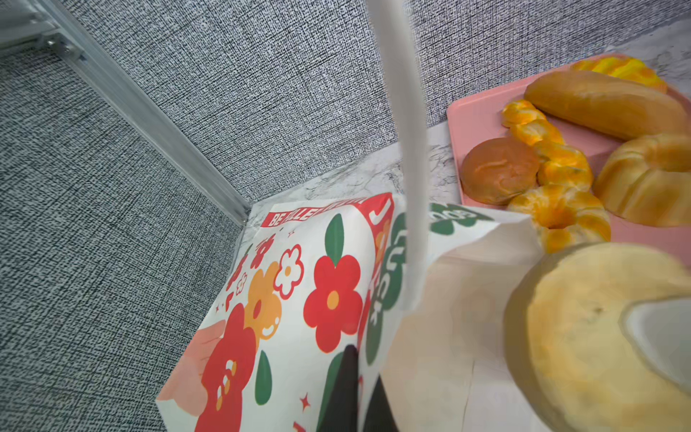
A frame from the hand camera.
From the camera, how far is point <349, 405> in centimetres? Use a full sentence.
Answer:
In this image, the depth of point <349, 405> is roughly 6.2 cm.
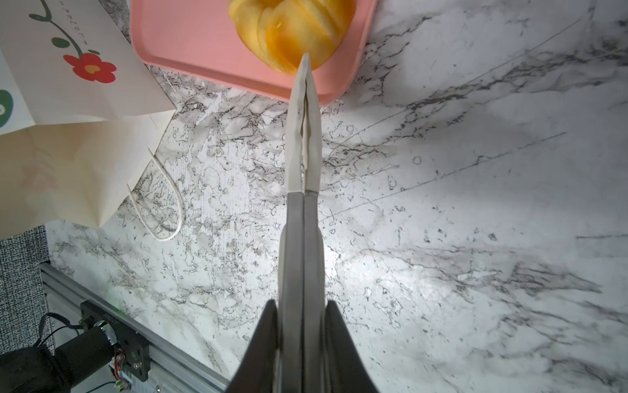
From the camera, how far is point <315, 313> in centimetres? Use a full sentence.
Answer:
In this image, the depth of point <315, 313> is roughly 7.4 cm.
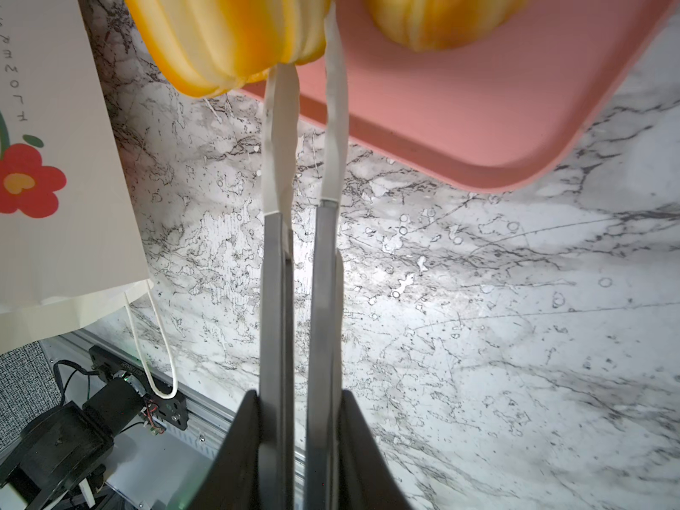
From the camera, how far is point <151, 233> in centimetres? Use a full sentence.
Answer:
In this image, the depth of point <151, 233> is roughly 28.0 cm.
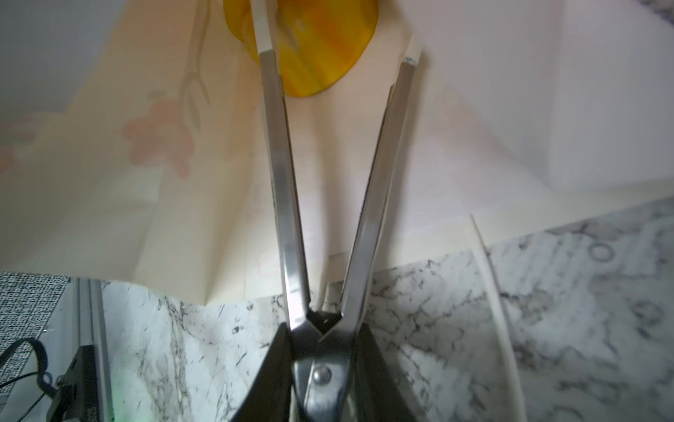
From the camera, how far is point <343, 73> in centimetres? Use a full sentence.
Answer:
In this image, the depth of point <343, 73> is roughly 13.5 cm.
